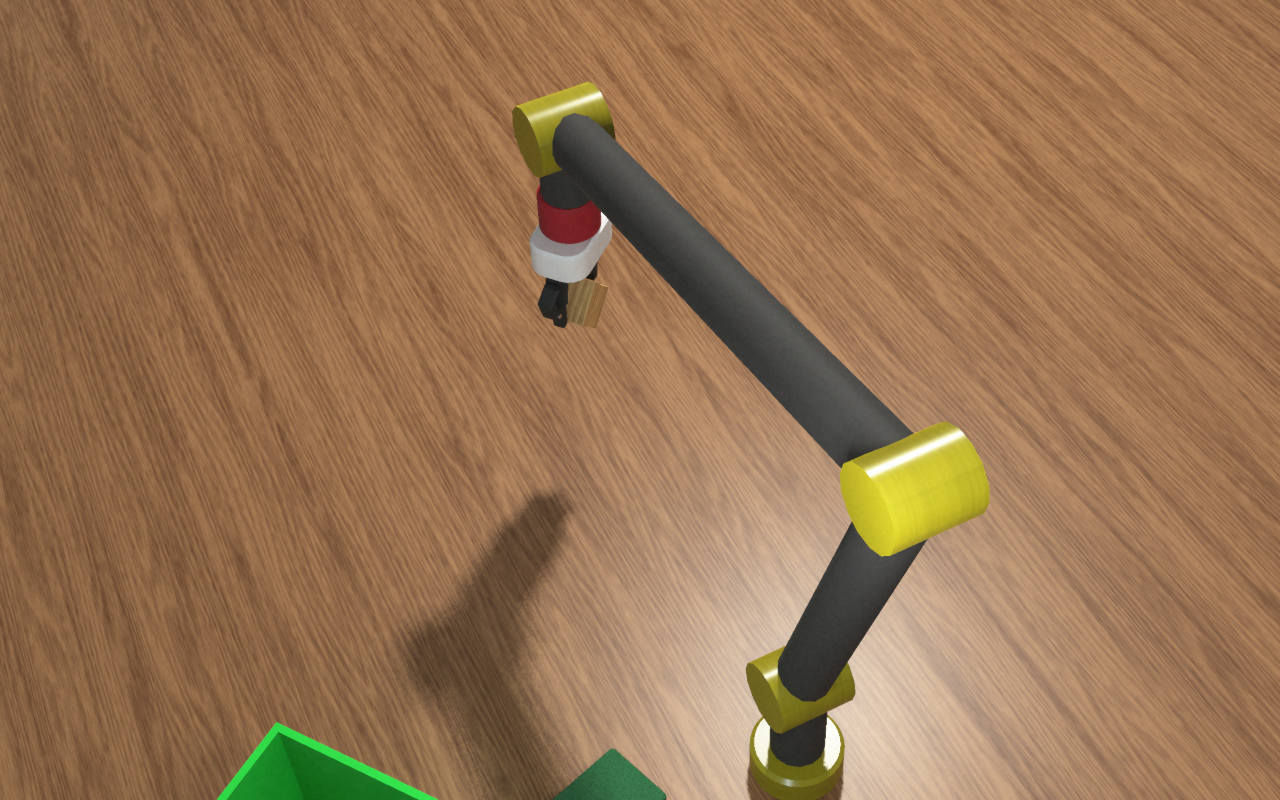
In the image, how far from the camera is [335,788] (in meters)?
1.408

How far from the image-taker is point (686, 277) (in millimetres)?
1209

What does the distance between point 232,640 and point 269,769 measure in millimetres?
233

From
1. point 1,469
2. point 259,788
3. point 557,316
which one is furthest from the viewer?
point 1,469

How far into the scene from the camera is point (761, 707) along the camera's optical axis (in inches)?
54.62

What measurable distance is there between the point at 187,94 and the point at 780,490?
3.379 feet

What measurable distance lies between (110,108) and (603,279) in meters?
0.751

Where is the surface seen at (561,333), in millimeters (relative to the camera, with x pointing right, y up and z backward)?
(-88, 75, -1859)

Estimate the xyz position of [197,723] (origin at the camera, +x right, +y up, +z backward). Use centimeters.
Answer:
(-41.0, -30.0, -153.2)

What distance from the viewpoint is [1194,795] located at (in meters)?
1.437

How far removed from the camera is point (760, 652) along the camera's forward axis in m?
1.557

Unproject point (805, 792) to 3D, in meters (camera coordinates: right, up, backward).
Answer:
(0.143, -0.340, -1.432)

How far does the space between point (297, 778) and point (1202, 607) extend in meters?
0.853

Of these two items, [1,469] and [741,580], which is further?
[1,469]

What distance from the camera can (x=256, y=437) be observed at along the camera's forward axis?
69.76 inches

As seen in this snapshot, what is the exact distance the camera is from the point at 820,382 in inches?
42.62

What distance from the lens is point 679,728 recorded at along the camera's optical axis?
1.505 meters

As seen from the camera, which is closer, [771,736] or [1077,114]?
[771,736]

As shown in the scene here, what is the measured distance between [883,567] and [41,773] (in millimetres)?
852

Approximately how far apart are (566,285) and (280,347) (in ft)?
1.587

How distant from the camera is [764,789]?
145.3cm

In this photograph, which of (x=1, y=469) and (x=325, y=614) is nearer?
(x=325, y=614)

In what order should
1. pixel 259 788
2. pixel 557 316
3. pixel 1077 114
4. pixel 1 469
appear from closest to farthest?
pixel 259 788
pixel 557 316
pixel 1 469
pixel 1077 114
